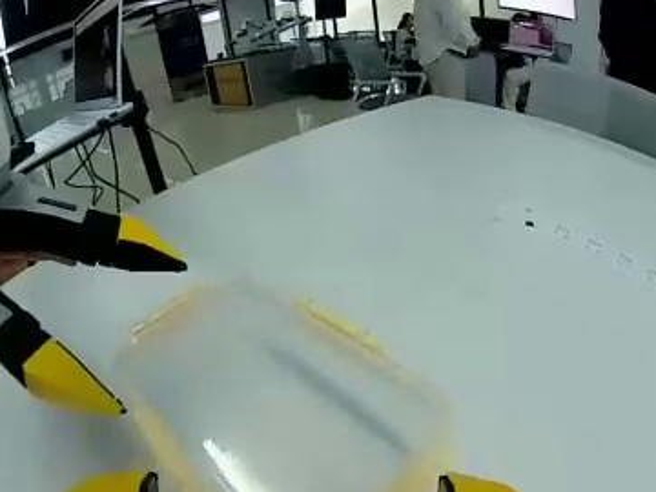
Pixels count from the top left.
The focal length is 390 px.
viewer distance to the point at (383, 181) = 53.0 cm
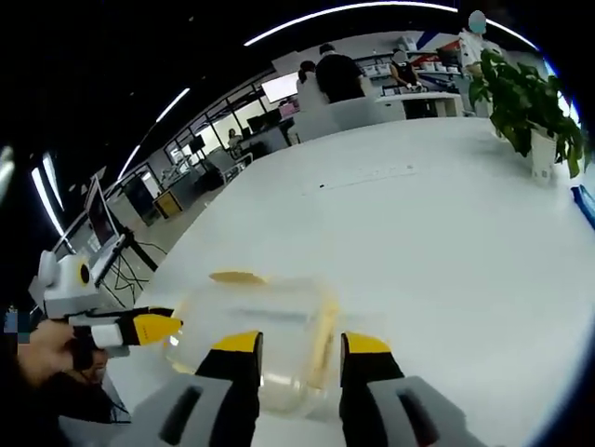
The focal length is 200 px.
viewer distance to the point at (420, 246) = 21.1 cm
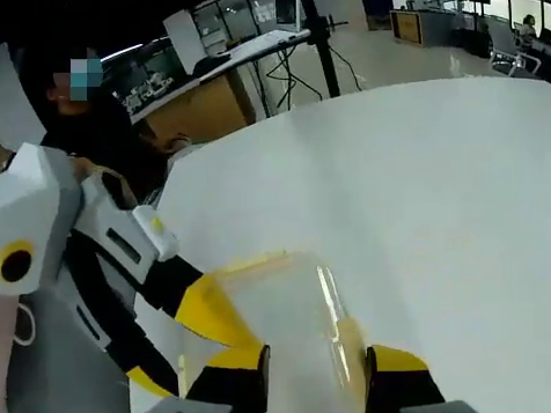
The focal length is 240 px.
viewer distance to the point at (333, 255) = 22.7 cm
